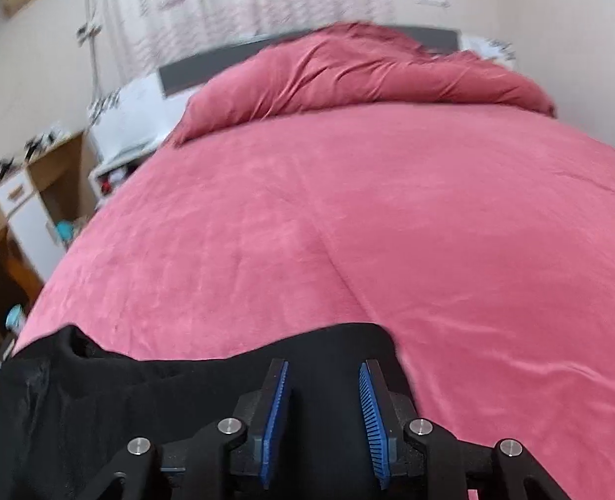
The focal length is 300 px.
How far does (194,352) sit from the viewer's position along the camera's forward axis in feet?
0.737

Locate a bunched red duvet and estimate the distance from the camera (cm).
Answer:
(366, 72), 96.3 cm

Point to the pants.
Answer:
(129, 413)

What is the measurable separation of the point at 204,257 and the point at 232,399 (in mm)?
217

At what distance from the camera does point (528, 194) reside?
354mm

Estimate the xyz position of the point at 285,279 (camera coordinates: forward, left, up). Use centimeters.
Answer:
(27.8, 2.1, -2.6)

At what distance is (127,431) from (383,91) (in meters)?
1.129

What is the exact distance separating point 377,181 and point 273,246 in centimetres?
19.2

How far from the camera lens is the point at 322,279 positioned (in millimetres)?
268

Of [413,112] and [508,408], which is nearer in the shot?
[508,408]

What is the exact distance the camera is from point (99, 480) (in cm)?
4.5

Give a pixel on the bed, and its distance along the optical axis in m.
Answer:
(425,240), 0.294 m

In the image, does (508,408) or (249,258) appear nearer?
(508,408)

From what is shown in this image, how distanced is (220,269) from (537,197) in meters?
0.432

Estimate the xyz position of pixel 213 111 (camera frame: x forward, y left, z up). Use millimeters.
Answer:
(957, 329, 490)

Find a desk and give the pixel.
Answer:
(30, 201)

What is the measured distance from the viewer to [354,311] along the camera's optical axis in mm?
235

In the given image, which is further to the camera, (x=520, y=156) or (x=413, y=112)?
(x=413, y=112)

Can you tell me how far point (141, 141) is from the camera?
5.294 feet

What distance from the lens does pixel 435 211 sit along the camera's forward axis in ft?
1.110

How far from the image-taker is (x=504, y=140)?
55.9 cm
